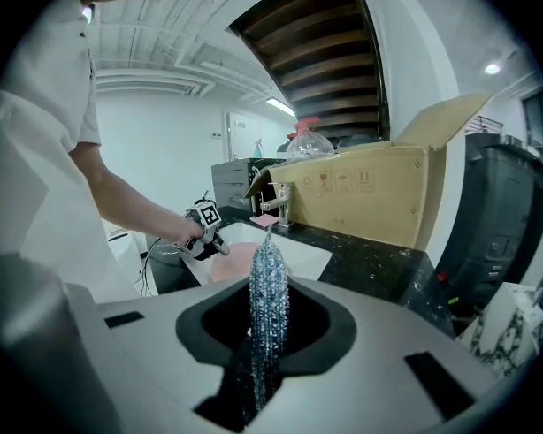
Question: From this vantage point, how far off is pixel (309, 236) in m?
Answer: about 0.45 metres

Question: How far is pixel (309, 236) from pixel (332, 293) in m?
Answer: about 0.39 metres

Question: How far away does pixel (224, 161) sit from the point where this was shot in m?
Answer: about 2.45 metres

Question: Tell me the distance between the camera and pixel (234, 140). (Unit: m)
Answer: about 2.48 metres

Question: Work out how far pixel (336, 103) is from the camera's viewpoint. (Unit: m)
Answer: about 1.39 metres

Question: Work out how far pixel (170, 157) is from the camera's viewpoint. (Unit: m)
Answer: about 1.72 metres

Question: the depth at pixel (347, 219) in m?
Answer: about 0.41 metres

